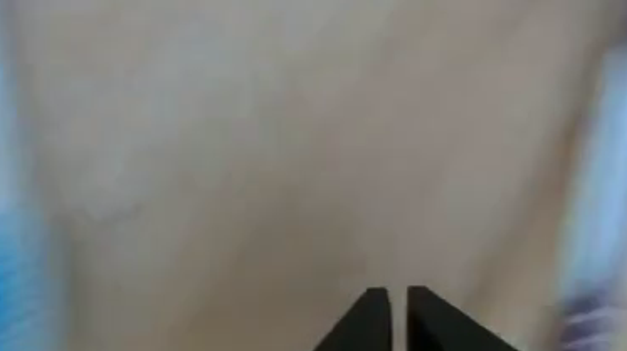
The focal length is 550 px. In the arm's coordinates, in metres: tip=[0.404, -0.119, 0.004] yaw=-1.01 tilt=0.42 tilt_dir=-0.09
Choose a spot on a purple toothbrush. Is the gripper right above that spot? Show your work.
Purple toothbrush: pixel (622, 178)
Spot straight below the gripper: (385, 300)
Error right in the picture ≈ 0.056 m
Error up in the picture ≈ 0.026 m
Picture right, in the arm's axes = (cos(yaw), sin(yaw)) = (cos(-1.01), sin(-1.01)) = (0.532, -0.847)
Picture up, in the arm's axes = (-sin(yaw), cos(yaw)) = (0.847, 0.532)
Move = error right * picture right + error up * picture up = 0.056 * (0.532, -0.847) + 0.026 * (0.847, 0.532) = (0.052, -0.034) m
Goal = tip + move = (0.404, -0.119) + (0.052, -0.034) = (0.456, -0.153) m
Distance to move = sqrt(0.052^2 + (-0.034)^2) = 0.062 m
Lined up (within 0.02 m)? 0.062 >= 0.02, so no
